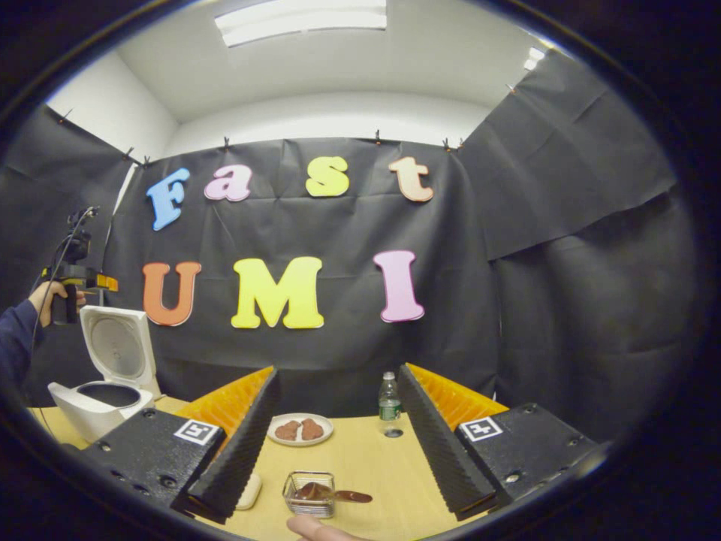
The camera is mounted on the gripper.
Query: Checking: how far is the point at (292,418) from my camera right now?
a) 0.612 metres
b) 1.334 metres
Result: a
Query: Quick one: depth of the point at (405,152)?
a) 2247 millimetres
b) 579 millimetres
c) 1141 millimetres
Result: c
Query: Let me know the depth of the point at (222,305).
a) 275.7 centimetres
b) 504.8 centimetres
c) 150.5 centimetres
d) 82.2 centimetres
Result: d
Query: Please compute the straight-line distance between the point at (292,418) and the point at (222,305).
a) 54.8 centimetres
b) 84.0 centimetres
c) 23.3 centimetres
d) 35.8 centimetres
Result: a
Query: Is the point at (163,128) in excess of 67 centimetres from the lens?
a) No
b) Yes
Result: b
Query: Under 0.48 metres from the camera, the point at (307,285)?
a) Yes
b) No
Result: b
